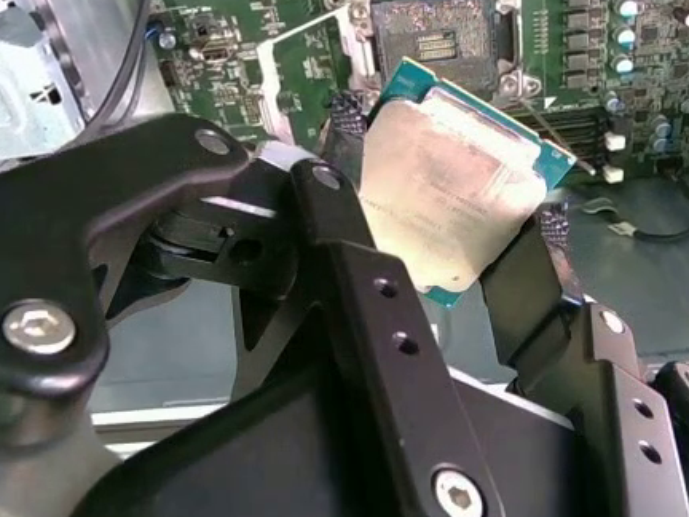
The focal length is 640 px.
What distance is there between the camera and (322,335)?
3.35 inches

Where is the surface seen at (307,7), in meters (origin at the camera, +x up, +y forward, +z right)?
(0.122, 0.304, -0.018)

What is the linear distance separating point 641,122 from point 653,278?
0.091 meters

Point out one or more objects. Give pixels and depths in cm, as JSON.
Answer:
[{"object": "cpu", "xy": [448, 193], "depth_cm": 13.9}]

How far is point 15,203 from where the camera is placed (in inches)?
3.02

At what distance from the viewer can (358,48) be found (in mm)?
307

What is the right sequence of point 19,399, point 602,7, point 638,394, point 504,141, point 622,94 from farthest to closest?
point 622,94 → point 602,7 → point 504,141 → point 638,394 → point 19,399

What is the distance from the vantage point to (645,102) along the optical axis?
1.039 feet

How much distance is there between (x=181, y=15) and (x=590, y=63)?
8.08 inches

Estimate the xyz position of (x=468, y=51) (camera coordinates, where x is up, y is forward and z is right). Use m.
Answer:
(0.103, 0.308, 0.062)

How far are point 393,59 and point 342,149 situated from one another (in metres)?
0.191

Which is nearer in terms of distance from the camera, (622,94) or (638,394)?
(638,394)

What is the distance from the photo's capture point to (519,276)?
0.456 feet

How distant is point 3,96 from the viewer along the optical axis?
0.843ft

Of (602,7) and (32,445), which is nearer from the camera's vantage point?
(32,445)

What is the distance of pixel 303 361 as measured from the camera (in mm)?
89

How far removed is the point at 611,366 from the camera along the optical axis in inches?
3.84
